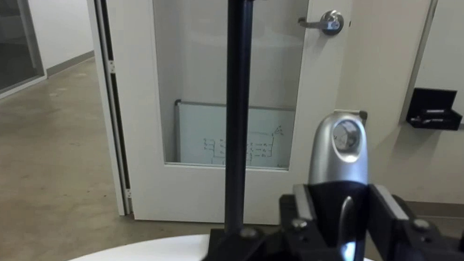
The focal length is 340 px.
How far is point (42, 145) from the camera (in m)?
2.575
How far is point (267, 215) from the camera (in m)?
1.866
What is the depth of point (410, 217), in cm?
13.7
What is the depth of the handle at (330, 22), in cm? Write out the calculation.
Physical size ≈ 14.3 cm
Opposite edges: (308, 28), (343, 20)
Apparent size = sqrt((343 - 308)^2 + (28 - 20)^2) = 36 px
Distance from the camera = focal length * physical size / apparent size = 340 * 14.3 / 36 = 135.1 cm
